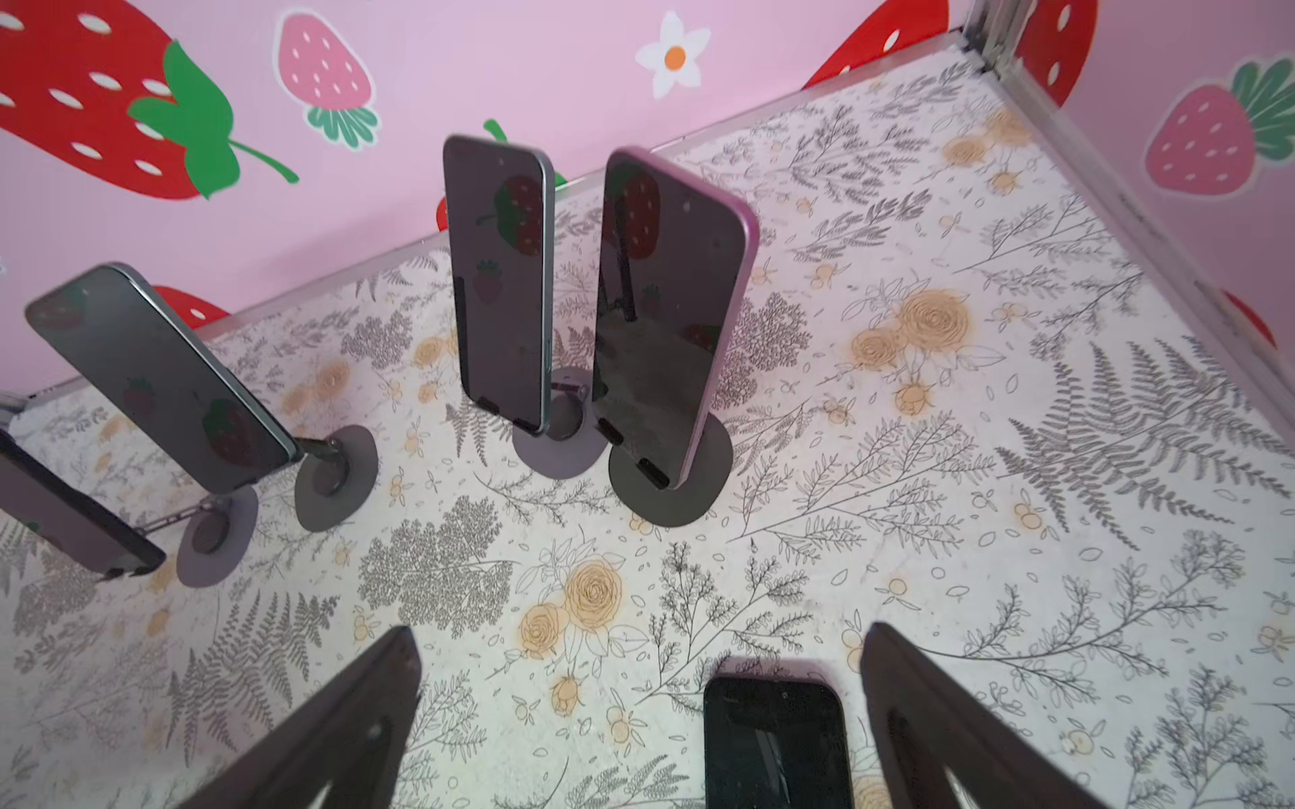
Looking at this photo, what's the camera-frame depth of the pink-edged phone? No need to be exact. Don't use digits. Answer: One hundred eighty-seven millimetres
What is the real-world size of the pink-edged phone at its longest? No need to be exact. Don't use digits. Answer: One hundred fifty-one millimetres
